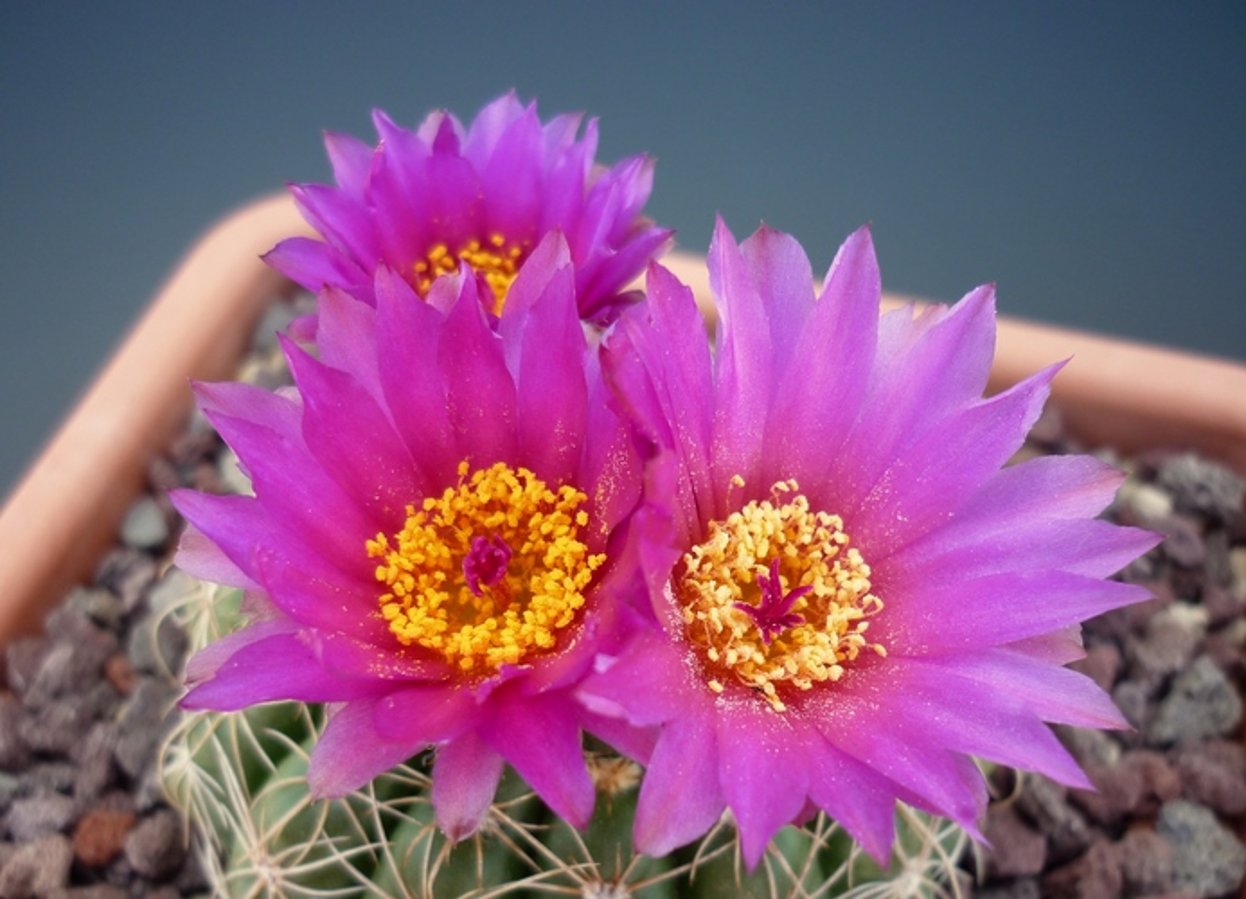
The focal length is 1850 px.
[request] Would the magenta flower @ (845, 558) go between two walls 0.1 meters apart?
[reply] Yes
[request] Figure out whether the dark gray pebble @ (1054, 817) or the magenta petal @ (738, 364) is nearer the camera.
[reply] magenta petal
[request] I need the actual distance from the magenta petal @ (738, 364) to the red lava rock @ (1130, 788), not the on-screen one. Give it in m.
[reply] 0.099
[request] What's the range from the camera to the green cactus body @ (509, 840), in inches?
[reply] 6.7
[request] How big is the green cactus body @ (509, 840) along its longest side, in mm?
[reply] 77
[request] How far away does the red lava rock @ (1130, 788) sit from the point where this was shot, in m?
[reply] 0.229
